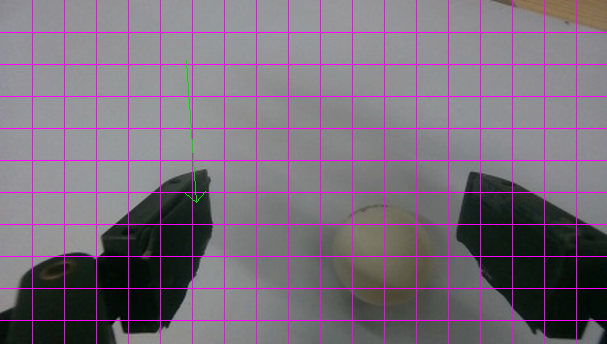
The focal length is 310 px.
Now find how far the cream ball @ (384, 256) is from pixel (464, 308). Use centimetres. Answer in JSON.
{"value_cm": 5.6}
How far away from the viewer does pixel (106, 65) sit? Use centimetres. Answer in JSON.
{"value_cm": 21.3}
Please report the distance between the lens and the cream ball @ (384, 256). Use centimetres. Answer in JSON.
{"value_cm": 11.4}
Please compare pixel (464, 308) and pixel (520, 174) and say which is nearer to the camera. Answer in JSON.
{"value": "pixel (464, 308)"}
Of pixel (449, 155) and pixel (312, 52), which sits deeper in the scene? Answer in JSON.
{"value": "pixel (312, 52)"}
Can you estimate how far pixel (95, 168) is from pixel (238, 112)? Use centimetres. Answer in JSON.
{"value_cm": 9.0}
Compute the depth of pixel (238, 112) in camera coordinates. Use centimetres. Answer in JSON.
{"value_cm": 18.7}
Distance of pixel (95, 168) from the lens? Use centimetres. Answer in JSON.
{"value_cm": 18.2}
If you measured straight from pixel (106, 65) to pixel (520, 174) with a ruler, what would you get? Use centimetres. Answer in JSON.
{"value_cm": 26.3}
